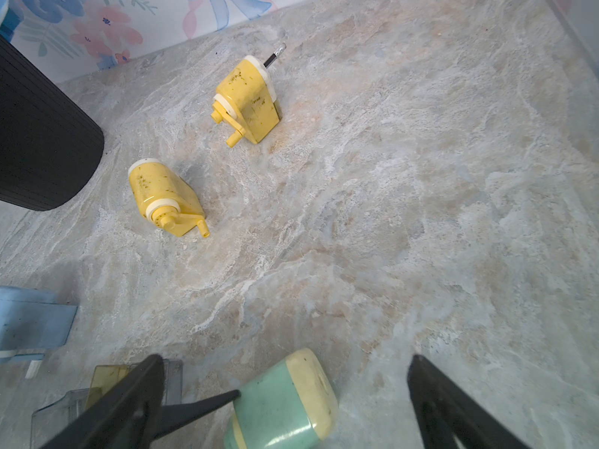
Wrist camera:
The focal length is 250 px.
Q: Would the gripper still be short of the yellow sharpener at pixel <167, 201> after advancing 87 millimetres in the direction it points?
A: Yep.
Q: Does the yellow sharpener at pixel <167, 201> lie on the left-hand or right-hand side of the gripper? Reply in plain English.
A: Easy: left.
